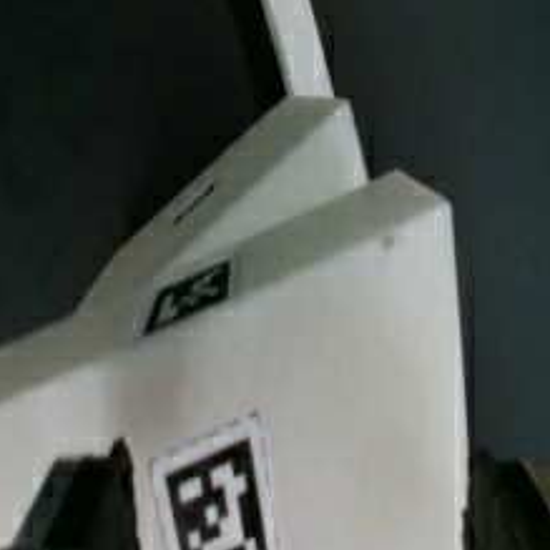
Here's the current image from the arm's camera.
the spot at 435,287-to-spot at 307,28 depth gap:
12.4 centimeters
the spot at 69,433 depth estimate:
8.8 centimeters
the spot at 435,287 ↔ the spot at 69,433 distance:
8.4 centimeters
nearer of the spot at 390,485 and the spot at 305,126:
The spot at 390,485
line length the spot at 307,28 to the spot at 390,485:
15.7 centimeters
